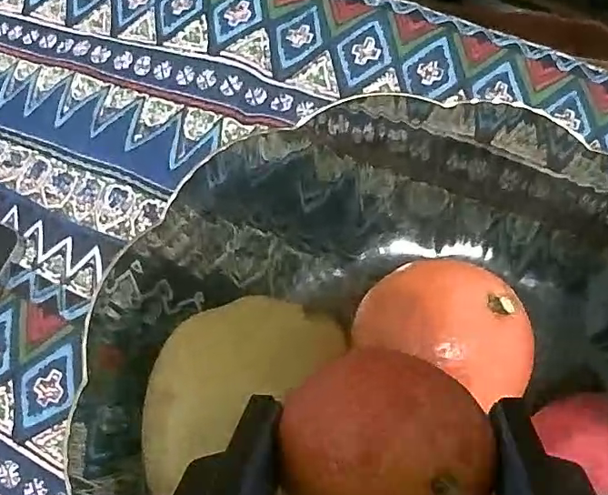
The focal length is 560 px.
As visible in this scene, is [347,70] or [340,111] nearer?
[340,111]

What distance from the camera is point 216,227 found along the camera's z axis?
22.7 cm

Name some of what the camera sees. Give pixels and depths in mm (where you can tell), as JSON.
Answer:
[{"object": "orange", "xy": [449, 325], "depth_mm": 162}, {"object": "tabletop", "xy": [168, 52], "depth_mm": 281}, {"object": "yellow pear", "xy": [223, 369], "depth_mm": 154}, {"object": "dark glass platter", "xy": [432, 179]}]

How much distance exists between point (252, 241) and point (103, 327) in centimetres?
8.0

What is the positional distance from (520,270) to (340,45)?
144mm

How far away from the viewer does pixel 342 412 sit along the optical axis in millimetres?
98

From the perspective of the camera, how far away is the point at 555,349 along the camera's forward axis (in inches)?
8.25

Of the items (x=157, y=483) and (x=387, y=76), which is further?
(x=387, y=76)

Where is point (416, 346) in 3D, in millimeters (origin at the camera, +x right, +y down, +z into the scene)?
(33, 29, 160)

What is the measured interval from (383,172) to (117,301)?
0.431ft

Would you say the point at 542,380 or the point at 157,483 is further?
the point at 542,380

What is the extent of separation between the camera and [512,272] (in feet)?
0.73

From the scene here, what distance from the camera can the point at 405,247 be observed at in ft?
0.78

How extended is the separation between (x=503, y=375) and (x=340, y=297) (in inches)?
3.40

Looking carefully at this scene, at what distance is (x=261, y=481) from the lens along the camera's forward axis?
0.09 m

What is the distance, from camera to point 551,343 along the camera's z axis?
21.1cm

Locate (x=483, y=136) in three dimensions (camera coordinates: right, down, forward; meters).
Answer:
(0.075, -0.048, 0.224)

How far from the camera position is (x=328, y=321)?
0.18 metres
